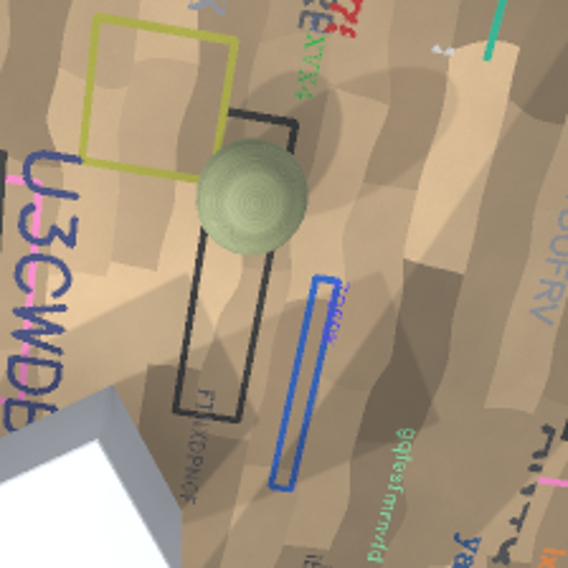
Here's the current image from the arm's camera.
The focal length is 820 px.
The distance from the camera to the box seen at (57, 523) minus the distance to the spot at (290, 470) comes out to -7.8 cm.
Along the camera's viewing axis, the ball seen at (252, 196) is 30.6 cm out.
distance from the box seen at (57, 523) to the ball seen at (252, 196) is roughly 14.2 cm
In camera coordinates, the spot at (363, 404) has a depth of 37.1 cm.
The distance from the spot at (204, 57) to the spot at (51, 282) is 10.7 cm.
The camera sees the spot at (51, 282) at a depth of 34.5 cm.
